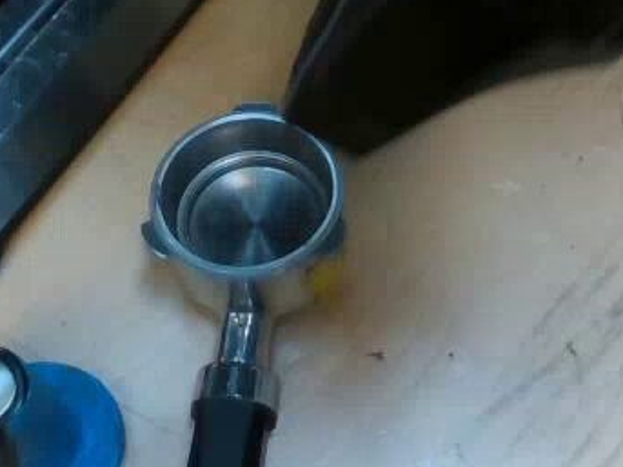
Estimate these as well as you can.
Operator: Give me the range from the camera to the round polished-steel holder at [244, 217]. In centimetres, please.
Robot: Approx. 35.5 cm
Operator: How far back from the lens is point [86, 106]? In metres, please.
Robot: Approx. 0.358 m
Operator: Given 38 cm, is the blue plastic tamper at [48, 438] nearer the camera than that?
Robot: Yes
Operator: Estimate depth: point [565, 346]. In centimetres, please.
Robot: Approx. 35.4 cm
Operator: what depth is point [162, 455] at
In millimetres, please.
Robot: Approx. 343 mm
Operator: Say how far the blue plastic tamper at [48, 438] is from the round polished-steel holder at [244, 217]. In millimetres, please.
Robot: Approx. 94 mm
